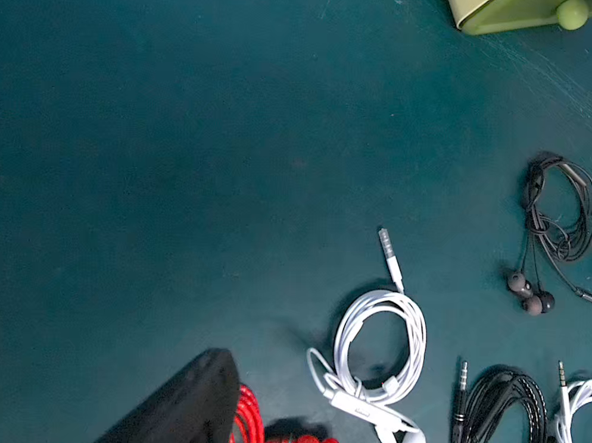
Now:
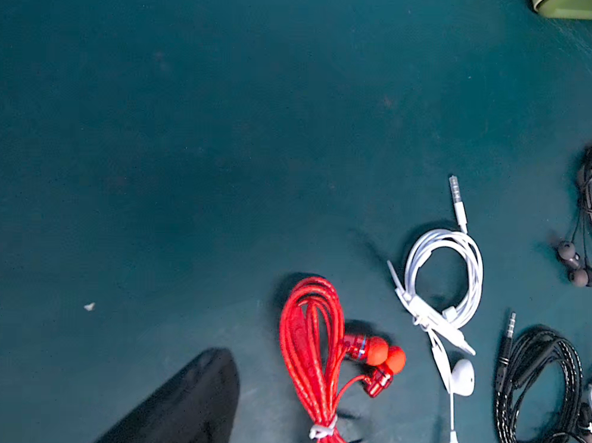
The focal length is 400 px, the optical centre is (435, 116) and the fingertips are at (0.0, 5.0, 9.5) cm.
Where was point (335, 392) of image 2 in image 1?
out of view
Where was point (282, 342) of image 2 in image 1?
out of view
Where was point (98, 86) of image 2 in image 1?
out of view
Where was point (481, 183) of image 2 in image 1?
[416, 228]
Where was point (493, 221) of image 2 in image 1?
[433, 266]
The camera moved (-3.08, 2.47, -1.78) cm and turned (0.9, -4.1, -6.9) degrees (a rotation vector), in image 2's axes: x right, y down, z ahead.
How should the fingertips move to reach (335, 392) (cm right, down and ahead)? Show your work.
Match in image 1: out of view, so can't triangulate
Depth ~ 17.2 cm
Right of the camera ~ -4.3 cm
Down from the camera ~ 11.1 cm
Offset = (right, down, depth) - fingertips = (-4.3, 11.1, 17.2) - (0.0, 5.0, 9.5) = (-4.3, 6.1, 7.7) cm
Between the fingers? no
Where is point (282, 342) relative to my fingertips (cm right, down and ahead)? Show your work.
Match in image 1: out of view, so can't triangulate
Depth ~ 16.7 cm
Right of the camera ~ -6.4 cm
Down from the camera ~ 8.8 cm
Offset = (right, down, depth) - fingertips = (-6.4, 8.8, 16.7) - (0.0, 5.0, 9.5) = (-6.4, 3.8, 7.2) cm
Between the fingers? no
